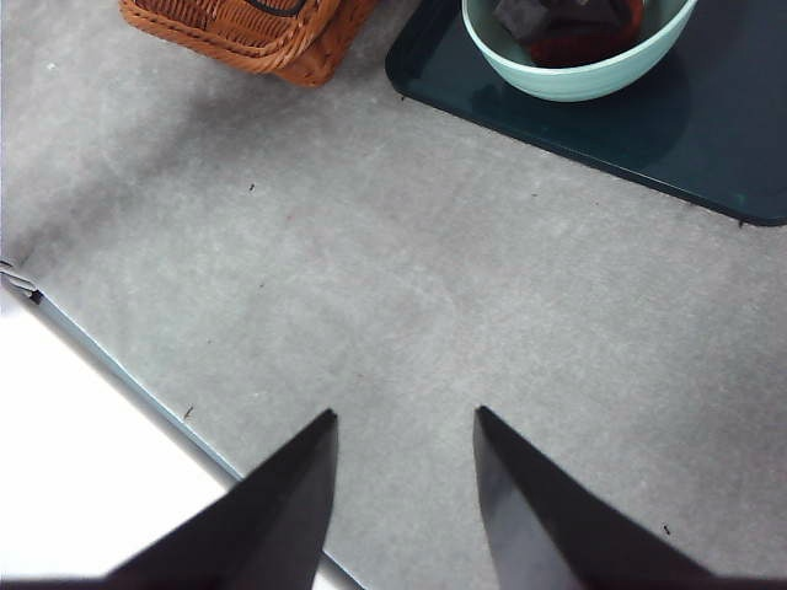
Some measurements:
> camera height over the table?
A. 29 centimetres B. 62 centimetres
A. 29 centimetres
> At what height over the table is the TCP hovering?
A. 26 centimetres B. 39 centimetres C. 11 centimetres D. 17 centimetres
D. 17 centimetres
